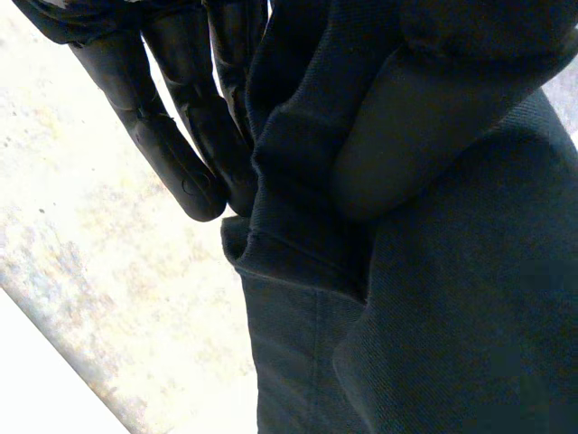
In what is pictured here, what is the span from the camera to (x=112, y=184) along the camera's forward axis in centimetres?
61.1

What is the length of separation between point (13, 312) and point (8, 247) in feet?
0.35

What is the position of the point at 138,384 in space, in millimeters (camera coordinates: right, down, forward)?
(-283, 308, 658)

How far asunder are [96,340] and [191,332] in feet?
0.55

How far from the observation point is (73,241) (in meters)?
0.60

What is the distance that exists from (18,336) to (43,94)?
0.39m

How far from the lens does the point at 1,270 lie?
583mm

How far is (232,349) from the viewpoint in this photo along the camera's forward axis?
2.278 feet

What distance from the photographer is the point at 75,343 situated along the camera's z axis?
24.53 inches

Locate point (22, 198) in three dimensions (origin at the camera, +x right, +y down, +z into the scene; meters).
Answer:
(-0.443, -0.036, 0.581)

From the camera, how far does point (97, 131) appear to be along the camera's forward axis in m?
0.60

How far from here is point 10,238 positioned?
0.58m

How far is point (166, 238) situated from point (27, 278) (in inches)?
9.23

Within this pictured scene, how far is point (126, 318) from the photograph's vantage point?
0.64 meters

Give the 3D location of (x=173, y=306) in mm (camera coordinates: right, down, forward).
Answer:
(-216, 160, 658)

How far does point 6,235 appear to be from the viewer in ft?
1.91

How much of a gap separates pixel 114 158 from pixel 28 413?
1.309 ft

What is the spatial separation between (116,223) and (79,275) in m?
0.11
